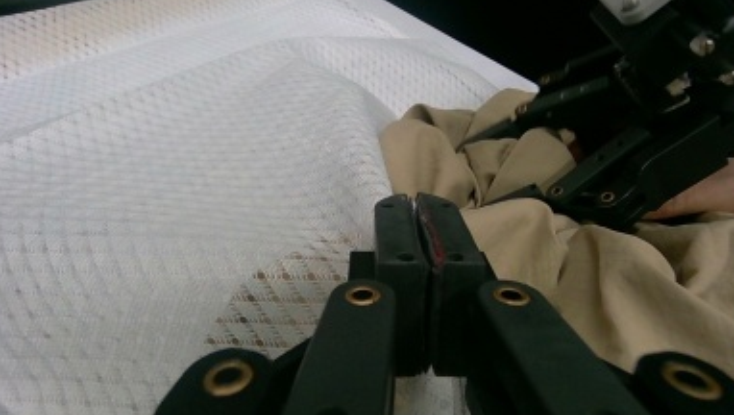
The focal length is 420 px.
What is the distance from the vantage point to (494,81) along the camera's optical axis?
362mm

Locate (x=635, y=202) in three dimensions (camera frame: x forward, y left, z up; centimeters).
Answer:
(17.9, -11.6, 0.2)

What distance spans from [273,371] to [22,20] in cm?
35.1

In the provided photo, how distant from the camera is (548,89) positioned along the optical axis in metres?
0.232

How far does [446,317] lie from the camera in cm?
8.1

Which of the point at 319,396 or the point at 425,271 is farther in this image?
the point at 425,271

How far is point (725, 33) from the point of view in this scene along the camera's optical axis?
0.483 feet

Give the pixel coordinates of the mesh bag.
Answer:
[156, 168]

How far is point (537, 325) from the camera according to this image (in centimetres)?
6.5

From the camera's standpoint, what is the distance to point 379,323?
0.066 meters

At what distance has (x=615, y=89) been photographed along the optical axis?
0.654 feet

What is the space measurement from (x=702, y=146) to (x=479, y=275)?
0.148 meters

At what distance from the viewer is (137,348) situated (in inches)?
6.84

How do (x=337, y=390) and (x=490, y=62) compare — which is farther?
(x=490, y=62)

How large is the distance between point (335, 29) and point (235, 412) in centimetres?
36.2

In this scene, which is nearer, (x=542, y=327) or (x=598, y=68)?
(x=542, y=327)

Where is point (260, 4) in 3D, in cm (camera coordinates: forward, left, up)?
(36.5, 9.4, 17.8)

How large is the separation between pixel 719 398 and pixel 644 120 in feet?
0.526
